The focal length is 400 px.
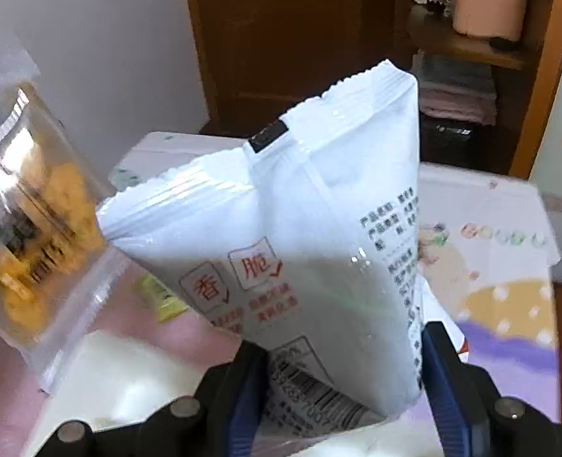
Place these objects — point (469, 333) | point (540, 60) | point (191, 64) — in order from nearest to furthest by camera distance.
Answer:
point (469, 333) < point (540, 60) < point (191, 64)

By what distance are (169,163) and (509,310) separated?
528 millimetres

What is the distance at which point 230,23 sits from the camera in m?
1.51

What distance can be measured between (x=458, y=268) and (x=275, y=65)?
1.41 metres

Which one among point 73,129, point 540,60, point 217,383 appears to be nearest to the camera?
point 217,383

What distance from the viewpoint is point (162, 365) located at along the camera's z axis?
12.06 inches

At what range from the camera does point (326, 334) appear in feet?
0.27

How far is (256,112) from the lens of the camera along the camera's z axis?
1803mm

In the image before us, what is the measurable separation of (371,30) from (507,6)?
686 millimetres

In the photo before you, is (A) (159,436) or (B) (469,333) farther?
(B) (469,333)

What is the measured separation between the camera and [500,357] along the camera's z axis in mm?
329

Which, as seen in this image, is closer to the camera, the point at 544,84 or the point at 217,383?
the point at 217,383

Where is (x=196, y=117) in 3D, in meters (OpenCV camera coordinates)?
(-0.401, -0.505, 1.769)

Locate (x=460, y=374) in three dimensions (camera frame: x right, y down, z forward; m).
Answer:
(0.041, 0.034, 0.081)

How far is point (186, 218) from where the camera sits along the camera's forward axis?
0.08 metres

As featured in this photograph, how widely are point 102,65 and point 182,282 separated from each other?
1.33 metres

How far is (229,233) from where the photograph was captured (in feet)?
0.27

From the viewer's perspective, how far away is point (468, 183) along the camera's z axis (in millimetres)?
506

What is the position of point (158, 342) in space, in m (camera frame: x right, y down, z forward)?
(-0.132, 0.119, 0.397)

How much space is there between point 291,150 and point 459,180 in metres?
0.49

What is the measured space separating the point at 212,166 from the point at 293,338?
0.136 ft

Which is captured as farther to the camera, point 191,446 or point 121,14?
point 121,14

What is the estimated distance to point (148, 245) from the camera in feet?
0.28
